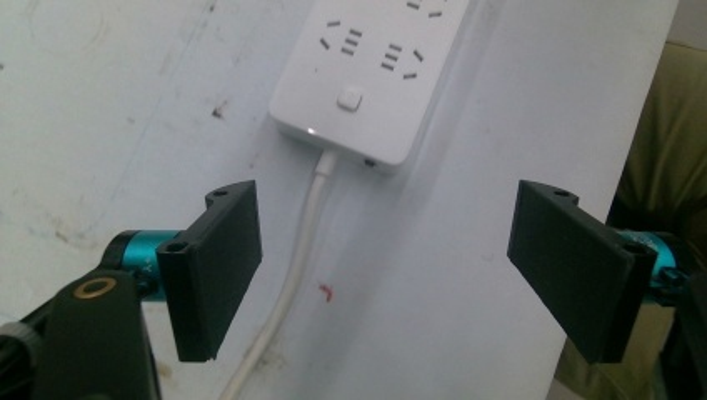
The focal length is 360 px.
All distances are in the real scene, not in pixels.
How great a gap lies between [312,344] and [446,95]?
7.06 inches

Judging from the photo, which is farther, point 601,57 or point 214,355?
point 601,57

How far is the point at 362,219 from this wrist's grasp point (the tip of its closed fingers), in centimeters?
11.6

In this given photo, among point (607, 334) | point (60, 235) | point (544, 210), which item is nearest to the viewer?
point (607, 334)

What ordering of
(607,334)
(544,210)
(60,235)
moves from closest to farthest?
(607,334) → (544,210) → (60,235)

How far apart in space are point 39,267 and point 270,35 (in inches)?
8.33

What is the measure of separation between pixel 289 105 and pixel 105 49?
14.7 cm

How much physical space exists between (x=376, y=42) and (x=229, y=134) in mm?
110

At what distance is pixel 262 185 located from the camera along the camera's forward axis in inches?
9.15

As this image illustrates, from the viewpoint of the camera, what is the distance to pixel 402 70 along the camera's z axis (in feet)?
0.69

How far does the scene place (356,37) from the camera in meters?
0.21

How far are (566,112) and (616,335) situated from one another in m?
0.20

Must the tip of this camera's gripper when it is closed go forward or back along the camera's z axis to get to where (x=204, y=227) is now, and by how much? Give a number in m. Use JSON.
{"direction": "back", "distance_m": 0.033}

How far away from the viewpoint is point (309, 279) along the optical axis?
8.85 inches

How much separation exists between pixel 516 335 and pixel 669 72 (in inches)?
13.59

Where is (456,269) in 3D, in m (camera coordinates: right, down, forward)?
(0.063, 0.043, 0.224)

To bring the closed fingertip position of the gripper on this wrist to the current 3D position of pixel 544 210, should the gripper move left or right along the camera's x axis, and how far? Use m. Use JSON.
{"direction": "right", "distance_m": 0.041}

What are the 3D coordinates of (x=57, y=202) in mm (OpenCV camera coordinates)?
(-192, 2, 233)

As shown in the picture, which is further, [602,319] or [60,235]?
[60,235]

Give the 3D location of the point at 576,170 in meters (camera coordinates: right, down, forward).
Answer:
(0.143, -0.019, 0.231)

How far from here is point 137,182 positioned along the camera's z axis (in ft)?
0.77

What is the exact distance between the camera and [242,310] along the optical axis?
0.22 meters

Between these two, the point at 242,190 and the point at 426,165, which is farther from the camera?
the point at 426,165

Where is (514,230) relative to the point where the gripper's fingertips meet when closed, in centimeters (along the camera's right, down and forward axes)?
(4.5, 0.3, 0.9)

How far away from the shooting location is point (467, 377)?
0.711ft

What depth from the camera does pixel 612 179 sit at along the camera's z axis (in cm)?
23.0

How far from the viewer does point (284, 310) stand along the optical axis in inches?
8.73
